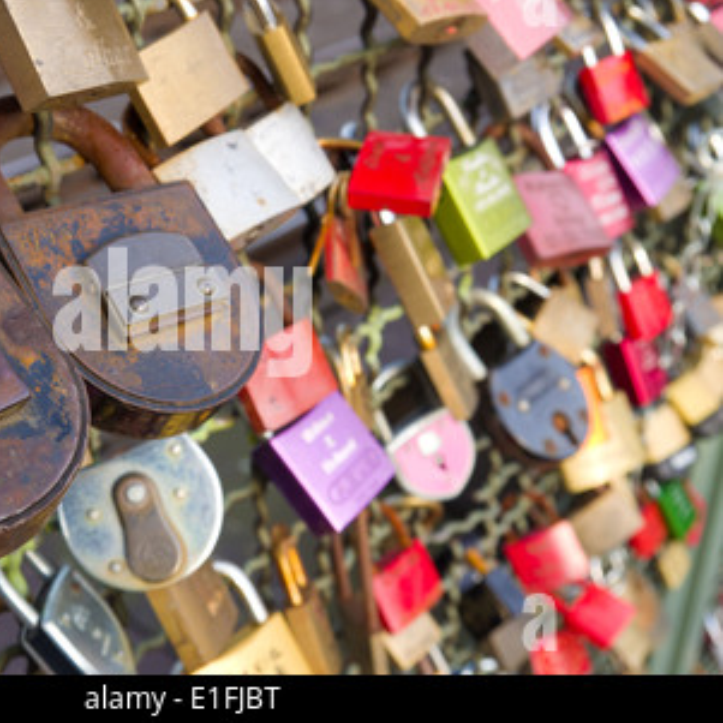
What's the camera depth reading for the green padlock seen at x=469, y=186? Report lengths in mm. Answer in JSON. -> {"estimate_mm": 632}
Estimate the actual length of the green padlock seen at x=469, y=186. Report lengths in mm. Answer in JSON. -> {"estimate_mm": 71}
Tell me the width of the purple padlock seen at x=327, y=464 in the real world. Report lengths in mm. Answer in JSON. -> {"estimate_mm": 40}
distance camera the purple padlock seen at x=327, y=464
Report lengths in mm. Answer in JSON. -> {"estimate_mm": 585}
